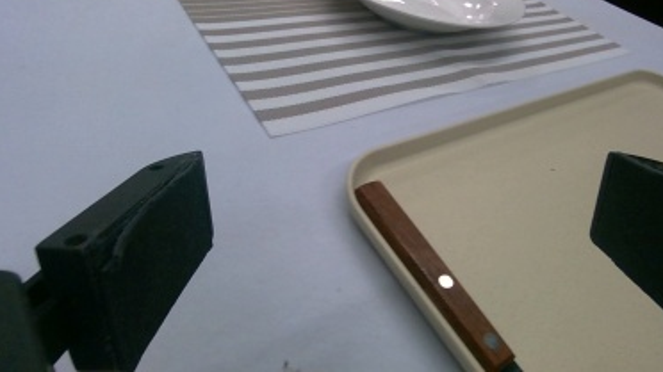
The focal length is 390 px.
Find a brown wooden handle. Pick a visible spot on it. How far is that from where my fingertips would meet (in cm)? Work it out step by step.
Where the fingertips would meet: pixel (394, 165), depth ~ 11.2 cm
Brown wooden handle: pixel (444, 291), depth ~ 15.9 cm
Ahead = object depth - fingertip depth = 15.9 - 11.2 = 4.7 cm
Right of the fingertips ~ 2.5 cm
Down from the fingertips ~ 5.2 cm
Total distance = sqrt(ahead**2 + right**2 + down**2) = sqrt(4.7**2 + 2.5**2 + 5.2**2) = 7.4 cm
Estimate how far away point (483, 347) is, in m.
0.145
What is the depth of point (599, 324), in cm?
17.6
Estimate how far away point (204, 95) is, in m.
0.247
